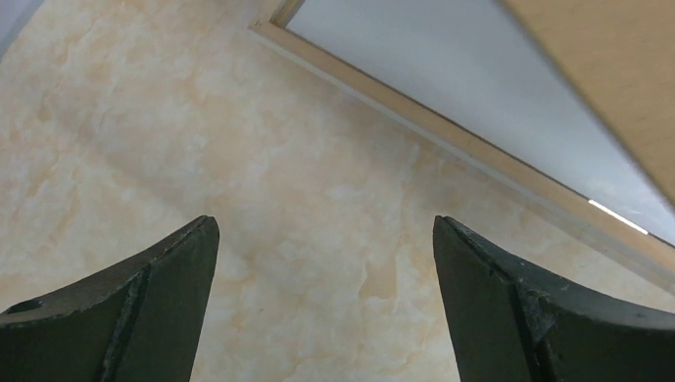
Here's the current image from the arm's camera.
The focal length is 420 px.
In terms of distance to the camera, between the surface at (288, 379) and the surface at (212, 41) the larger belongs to the surface at (212, 41).
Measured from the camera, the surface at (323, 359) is 341 mm away.
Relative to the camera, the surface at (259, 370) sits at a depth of 347 mm.
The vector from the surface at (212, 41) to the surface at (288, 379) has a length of 311 mm.
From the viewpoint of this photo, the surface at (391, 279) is 341 mm away.
